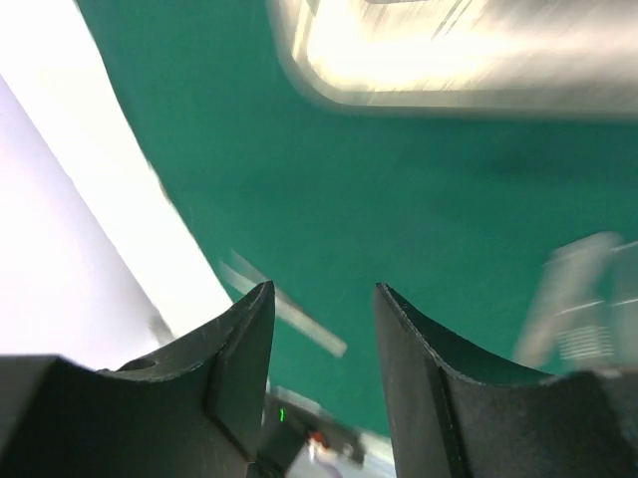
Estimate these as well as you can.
How far off is pixel (242,453) from whoever took this picture in mm? A rough figure will do. 96 mm.
Quick one: depth of pixel (568,127) in mm? A rough figure will do. 146 mm.
In this image, which is closer: pixel (159,71) or pixel (406,125)? Pixel (406,125).
How far from the camera would you say pixel (345,459) is in mm? A rough figure will do. 494 mm.
Compute the depth of pixel (461,124) in camera coordinates. (Unit: mm) A rough figure will do. 168 mm.
What's the depth to pixel (436,181) in mm? A rough figure will do. 191 mm.
